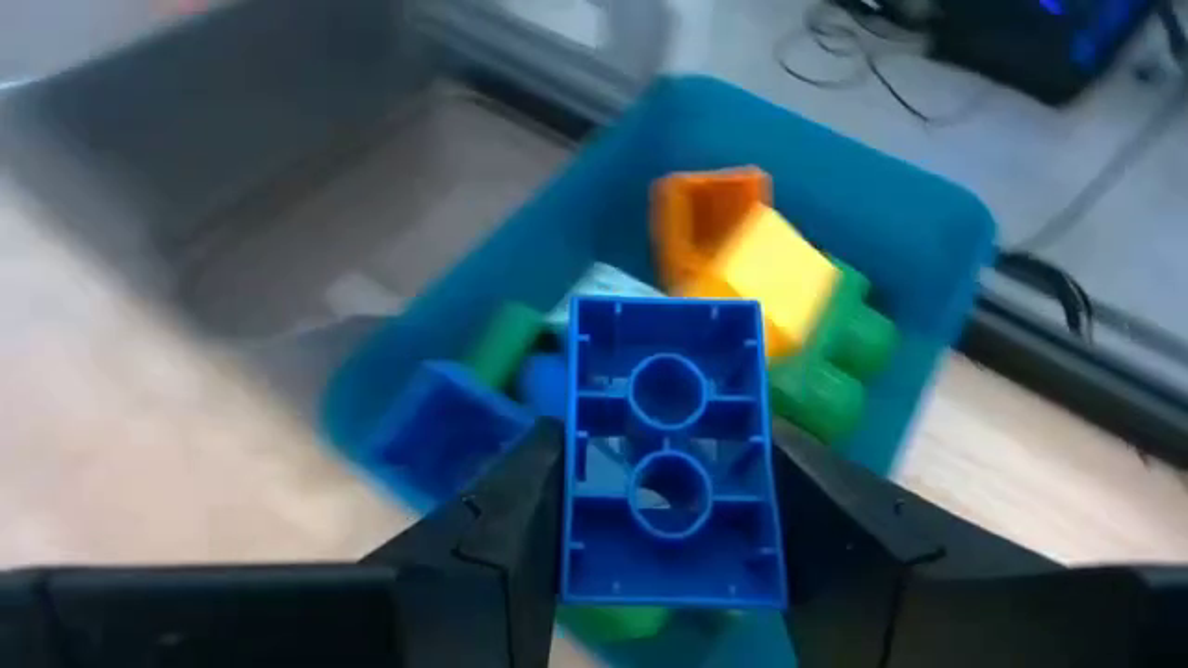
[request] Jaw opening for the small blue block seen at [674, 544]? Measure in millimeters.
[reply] 31 mm, roughly.
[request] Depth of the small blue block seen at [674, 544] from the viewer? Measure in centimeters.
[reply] I'd say 8.8 cm.
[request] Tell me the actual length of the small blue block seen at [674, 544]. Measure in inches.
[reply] close to 1.8 in
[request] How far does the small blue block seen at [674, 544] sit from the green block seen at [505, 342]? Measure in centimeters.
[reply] The distance is about 10.4 cm.
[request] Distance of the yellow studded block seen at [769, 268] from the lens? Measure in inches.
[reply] The camera is 6.9 in from the yellow studded block seen at [769, 268].
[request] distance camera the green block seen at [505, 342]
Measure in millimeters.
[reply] I'd estimate 180 mm.
